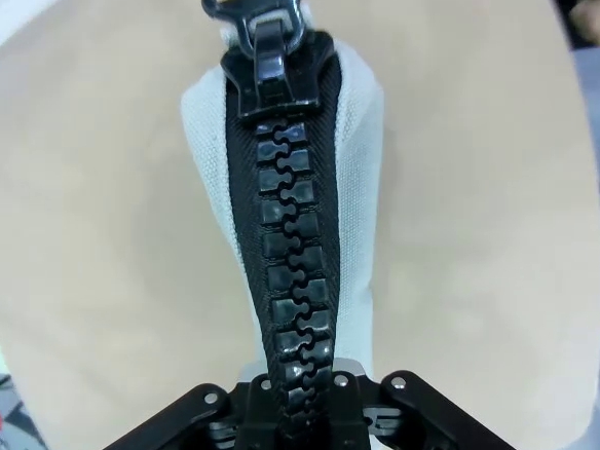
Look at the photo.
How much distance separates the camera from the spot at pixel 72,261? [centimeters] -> Looking through the camera, the spot at pixel 72,261 is about 27.8 cm away.
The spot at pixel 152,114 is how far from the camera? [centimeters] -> The spot at pixel 152,114 has a depth from the camera of 24.7 cm.
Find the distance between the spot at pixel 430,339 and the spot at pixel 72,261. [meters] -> The spot at pixel 72,261 lies at a distance from the spot at pixel 430,339 of about 0.294 m.
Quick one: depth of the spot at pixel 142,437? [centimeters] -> The spot at pixel 142,437 appears at a camera distance of 7.8 cm.
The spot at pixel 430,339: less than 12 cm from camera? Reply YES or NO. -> NO
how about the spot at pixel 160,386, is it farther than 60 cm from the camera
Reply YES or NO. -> NO
